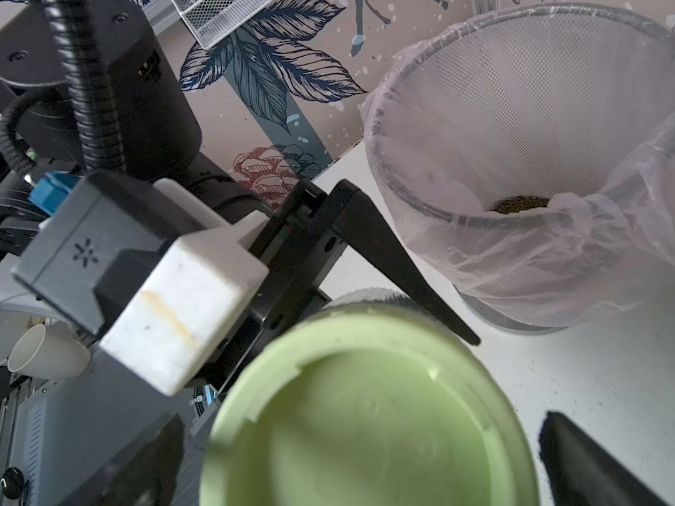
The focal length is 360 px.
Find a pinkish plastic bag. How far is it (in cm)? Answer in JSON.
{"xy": [537, 101], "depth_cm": 39.6}
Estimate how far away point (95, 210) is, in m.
0.084
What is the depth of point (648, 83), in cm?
27.9
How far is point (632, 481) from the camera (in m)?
0.069
